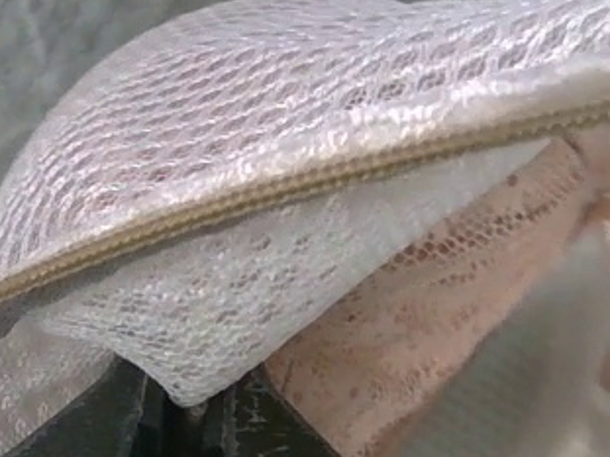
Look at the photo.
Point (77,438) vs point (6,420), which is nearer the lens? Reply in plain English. Depth-wise, of point (77,438) and point (6,420), the nearer is point (77,438).
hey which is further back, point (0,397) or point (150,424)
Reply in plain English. Seen from the camera, of point (0,397) and point (150,424) the further one is point (0,397).
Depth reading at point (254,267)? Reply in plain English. Point (254,267) sits 0.095 meters from the camera.
